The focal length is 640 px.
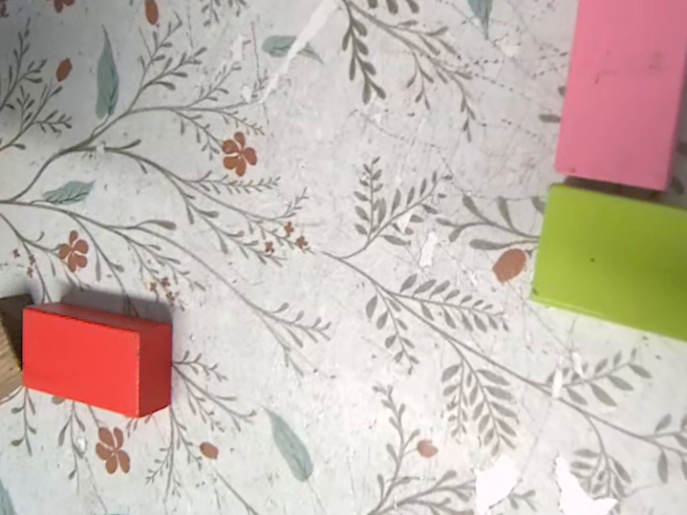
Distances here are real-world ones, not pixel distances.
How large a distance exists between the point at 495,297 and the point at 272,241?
0.080 m

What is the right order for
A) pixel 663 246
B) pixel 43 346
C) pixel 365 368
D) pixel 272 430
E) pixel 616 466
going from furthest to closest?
pixel 43 346, pixel 272 430, pixel 365 368, pixel 616 466, pixel 663 246

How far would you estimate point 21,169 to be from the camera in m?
0.288

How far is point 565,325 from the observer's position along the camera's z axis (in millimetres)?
176

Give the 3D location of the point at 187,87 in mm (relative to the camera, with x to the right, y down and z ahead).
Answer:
(-53, -57, 239)

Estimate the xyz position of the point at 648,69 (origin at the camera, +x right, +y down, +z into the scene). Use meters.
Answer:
(0.075, -0.043, 0.145)

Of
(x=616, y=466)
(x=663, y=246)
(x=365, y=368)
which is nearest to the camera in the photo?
(x=663, y=246)

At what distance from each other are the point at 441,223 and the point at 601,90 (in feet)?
0.201

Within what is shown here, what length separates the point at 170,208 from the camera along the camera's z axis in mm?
248

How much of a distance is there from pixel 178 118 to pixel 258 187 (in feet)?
0.137

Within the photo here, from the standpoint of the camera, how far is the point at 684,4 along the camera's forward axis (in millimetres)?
139

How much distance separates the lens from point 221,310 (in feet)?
0.787

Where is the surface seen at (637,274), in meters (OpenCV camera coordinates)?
(0.073, 0.004, 0.150)

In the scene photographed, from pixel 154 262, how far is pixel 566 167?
0.160 meters

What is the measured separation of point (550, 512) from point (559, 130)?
0.103m

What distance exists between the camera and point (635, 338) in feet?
0.544

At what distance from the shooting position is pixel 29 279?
29.1cm

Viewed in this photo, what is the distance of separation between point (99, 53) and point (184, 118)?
48 millimetres

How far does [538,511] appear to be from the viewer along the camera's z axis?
18.4 centimetres

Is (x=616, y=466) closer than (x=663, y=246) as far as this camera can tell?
No

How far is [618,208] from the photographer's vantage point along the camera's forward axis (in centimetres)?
15.1

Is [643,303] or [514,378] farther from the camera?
[514,378]

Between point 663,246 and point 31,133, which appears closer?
point 663,246
